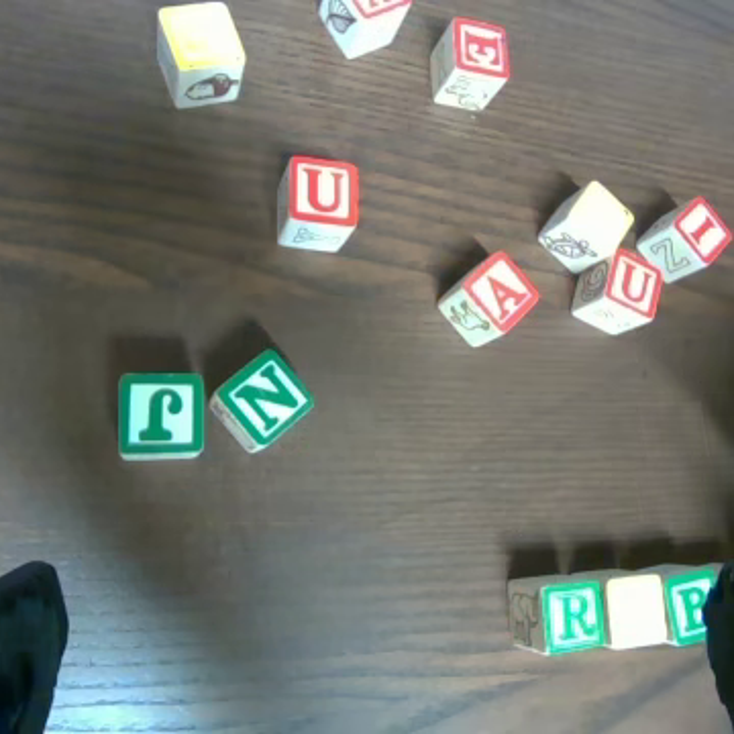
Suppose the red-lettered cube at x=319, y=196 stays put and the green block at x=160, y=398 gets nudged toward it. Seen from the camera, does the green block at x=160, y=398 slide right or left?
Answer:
Right.
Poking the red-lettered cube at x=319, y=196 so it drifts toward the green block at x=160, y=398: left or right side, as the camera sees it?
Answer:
Right.
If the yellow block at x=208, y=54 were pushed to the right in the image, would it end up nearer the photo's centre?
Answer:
Yes.
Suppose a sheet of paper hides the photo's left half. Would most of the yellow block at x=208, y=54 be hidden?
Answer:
Yes.
